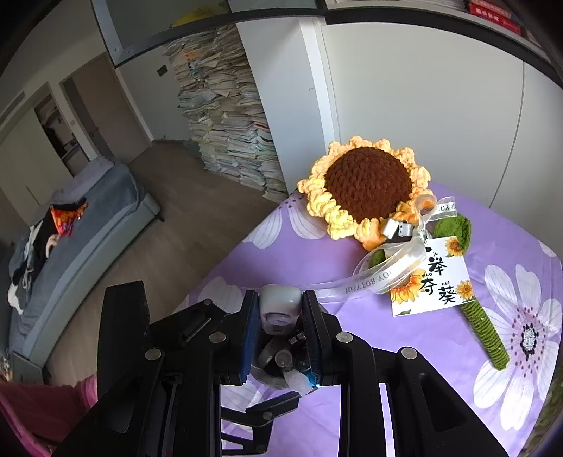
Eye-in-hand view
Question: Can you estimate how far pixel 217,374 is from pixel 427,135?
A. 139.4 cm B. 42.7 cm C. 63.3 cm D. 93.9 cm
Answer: C. 63.3 cm

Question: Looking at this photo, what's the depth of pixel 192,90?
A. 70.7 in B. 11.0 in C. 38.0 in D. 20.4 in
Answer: C. 38.0 in

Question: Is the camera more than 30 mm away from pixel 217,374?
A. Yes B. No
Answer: A. Yes

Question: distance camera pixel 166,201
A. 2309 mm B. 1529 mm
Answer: B. 1529 mm

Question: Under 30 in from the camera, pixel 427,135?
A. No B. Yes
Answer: B. Yes

